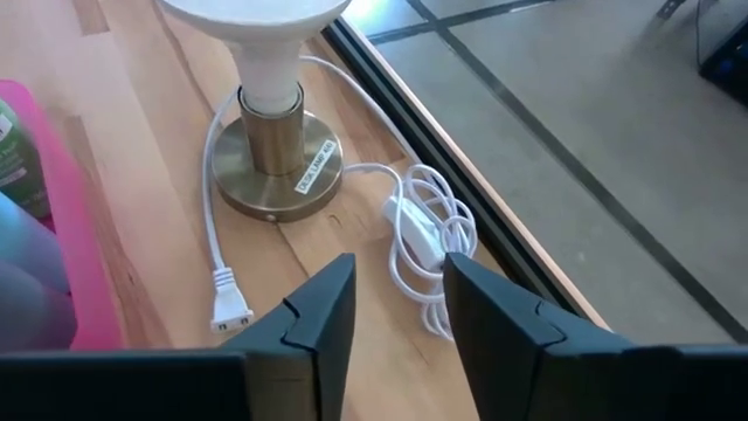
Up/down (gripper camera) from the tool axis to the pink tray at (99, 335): Down
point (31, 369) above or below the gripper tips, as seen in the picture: Below
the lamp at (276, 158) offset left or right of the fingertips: 7.6 centimetres left
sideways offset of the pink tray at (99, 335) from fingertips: 14.5 centimetres left
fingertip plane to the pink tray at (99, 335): 5.6 centimetres
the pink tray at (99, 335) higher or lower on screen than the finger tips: Lower
